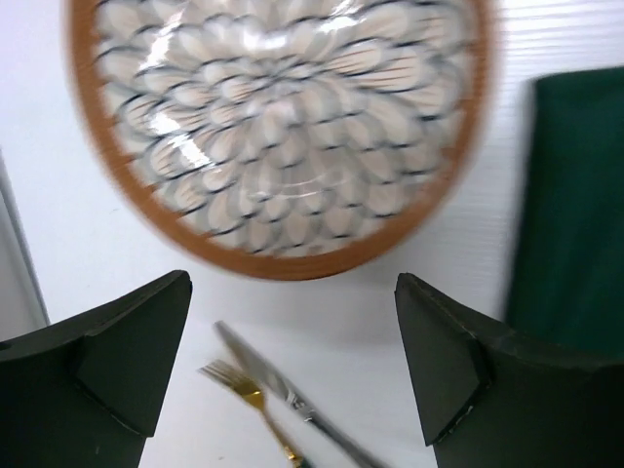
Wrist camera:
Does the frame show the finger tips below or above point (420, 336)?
Above
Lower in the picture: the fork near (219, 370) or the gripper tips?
The fork near (219, 370)
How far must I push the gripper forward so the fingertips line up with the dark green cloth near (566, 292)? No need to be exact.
About 2 centimeters
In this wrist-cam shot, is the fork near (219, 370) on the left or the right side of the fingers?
Left
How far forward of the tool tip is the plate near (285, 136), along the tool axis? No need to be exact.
About 9 centimeters
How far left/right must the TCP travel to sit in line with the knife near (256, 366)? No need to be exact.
3 centimeters to the left
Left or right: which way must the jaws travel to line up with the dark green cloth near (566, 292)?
Right
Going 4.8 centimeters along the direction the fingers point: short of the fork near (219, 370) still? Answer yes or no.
No
